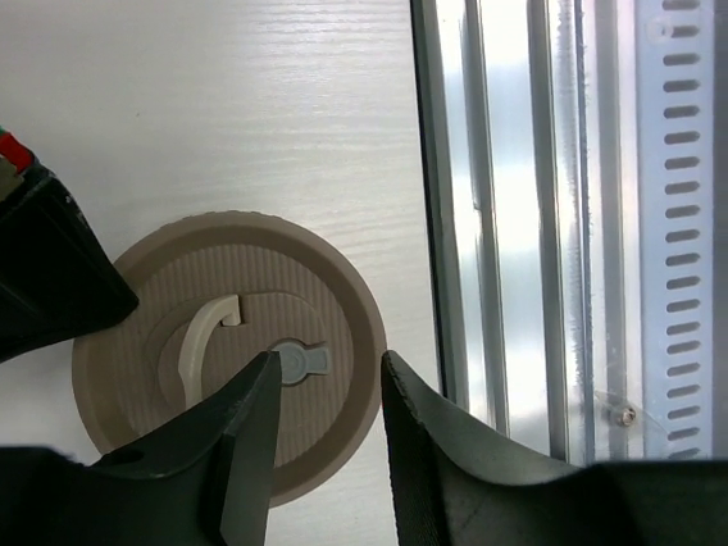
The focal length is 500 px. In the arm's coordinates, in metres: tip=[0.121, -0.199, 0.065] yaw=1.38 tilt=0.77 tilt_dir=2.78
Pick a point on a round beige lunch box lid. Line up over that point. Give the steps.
Round beige lunch box lid: at (301, 296)
Going straight down, the gripper lands at: (312, 340)
Offset right in the picture: about -0.003 m
Offset up in the picture: about 0.017 m
Picture right, in the arm's axes = (cos(yaw), sin(yaw)) = (cos(1.38), sin(1.38)) = (0.190, 0.982)
Picture up, in the arm's axes = (-sin(yaw), cos(yaw)) = (-0.982, 0.190)
Move = offset right * picture right + offset up * picture up = -0.003 * (0.190, 0.982) + 0.017 * (-0.982, 0.190) = (-0.017, 0.000) m
New position = tip + move = (0.121, -0.199) + (-0.017, 0.000) = (0.104, -0.199) m
Distance to move = sqrt((-0.017)^2 + 0.000^2) = 0.017 m
Lined up before moving (within 0.02 m)? 0.017 < 0.02, so yes
